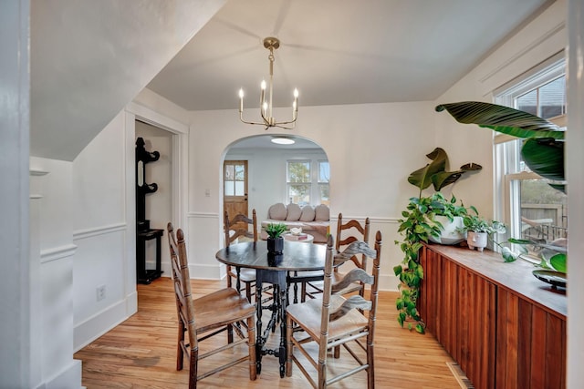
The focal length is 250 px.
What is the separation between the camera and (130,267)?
2523 mm

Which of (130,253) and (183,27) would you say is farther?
(130,253)

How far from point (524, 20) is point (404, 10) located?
2.68 ft

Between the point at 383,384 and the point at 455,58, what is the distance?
2540 millimetres

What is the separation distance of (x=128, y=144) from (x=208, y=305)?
5.93 ft

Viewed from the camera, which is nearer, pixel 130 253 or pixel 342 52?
pixel 342 52

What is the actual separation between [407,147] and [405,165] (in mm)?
232

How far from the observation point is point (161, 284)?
3281mm

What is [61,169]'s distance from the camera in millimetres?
1442

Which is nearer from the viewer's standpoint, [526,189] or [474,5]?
[474,5]

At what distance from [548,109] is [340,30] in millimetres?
1427

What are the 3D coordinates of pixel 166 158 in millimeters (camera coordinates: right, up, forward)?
(-1836, 534, 3631)

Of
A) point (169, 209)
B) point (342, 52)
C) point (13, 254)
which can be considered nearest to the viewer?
point (13, 254)

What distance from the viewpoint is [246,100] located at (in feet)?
10.3

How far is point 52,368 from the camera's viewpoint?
1354mm

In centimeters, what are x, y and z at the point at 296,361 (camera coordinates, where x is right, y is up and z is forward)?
(3, -102, 152)

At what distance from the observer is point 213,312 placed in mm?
1581

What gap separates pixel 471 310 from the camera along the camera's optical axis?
1.51 meters

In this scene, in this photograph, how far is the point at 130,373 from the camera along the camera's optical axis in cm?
170

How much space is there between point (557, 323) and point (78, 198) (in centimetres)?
299

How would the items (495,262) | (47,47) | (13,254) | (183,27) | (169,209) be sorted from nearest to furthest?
(13,254) < (47,47) < (183,27) < (495,262) < (169,209)

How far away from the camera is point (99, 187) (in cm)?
218

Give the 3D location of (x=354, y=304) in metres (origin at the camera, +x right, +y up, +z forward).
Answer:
(0.32, -0.57, 1.29)
